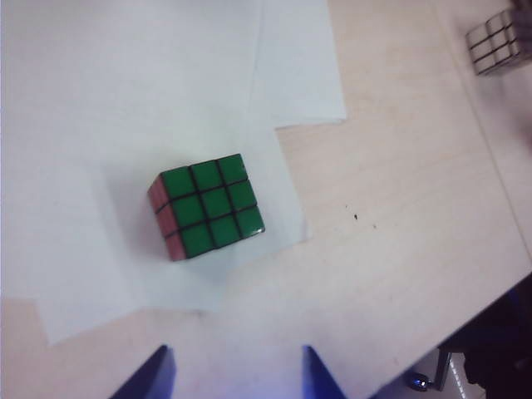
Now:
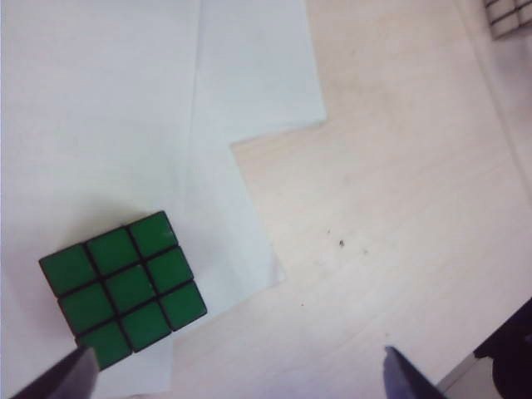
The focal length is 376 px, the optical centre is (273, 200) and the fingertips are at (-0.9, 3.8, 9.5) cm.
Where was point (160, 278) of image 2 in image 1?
[236, 199]
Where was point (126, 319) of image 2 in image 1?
[213, 224]
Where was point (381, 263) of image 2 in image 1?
[386, 237]
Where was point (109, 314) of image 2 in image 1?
[202, 218]
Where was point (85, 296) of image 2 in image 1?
[187, 202]
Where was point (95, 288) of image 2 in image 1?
[194, 198]
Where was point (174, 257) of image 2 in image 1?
[245, 187]
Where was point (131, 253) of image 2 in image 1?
[218, 179]
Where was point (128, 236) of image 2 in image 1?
[217, 166]
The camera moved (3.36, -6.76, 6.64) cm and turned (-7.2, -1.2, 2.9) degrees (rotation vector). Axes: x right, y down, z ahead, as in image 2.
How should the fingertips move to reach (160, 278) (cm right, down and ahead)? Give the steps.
In image 1: (236, 199)
Lens distortion: small
With the camera's turn undone = (236, 199) rotated by (7.2, 1.2, -2.9) degrees = (242, 153)
Disparity in y = 153 - 278 = -125 px
Pixels from centre = 153 - 200 = -47 px
Depth = (focal length * move down - pixels from centre * move ahead) / disparity = (376 * (-6.76) - (-47) * 6.64) / (-125) = (-2541.76 - (-312.08)) / (-125) = -2229.68 / (-125) = 17.8 cm
Right of the camera = (x - centre x) * depth / focal length = (160 - 273) * 17.8 / 376 = -5.3 cm
Down from the camera = (y - centre y) * depth / focal length = (278 - 200) * 17.8 / 376 = 3.7 cm
Offset = (right, down, depth) - fingertips = (-5.3, 3.7, 17.8) - (-0.9, 3.8, 9.5) = (-4.4, -0.1, 8.3) cm
Between the fingers? no
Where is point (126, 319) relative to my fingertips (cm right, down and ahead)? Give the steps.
In image 1: (213, 224)
Lens distortion: small
With the camera's turn undone = (213, 224) rotated by (7.2, 1.2, -2.9) degrees = (221, 180)
Disparity in y = 180 - 319 = -139 px
Pixels from centre = 180 - 200 = -20 px
Depth = (focal length * move down - pixels from centre * move ahead) / disparity = (376 * (-6.76) - (-20) * 6.64) / (-139) = (-2541.76 - (-132.8)) / (-139) = -2408.96 / (-139) = 17.3 cm
Right of the camera = (x - centre x) * depth / focal length = (126 - 273) * 17.3 / 376 = -6.8 cm
Down from the camera = (y - centre y) * depth / focal length = (319 - 200) * 17.3 / 376 = 5.5 cm
Offset = (right, down, depth) - fingertips = (-6.8, 5.5, 17.3) - (-0.9, 3.8, 9.5) = (-5.9, 1.7, 7.8) cm
Between the fingers? no
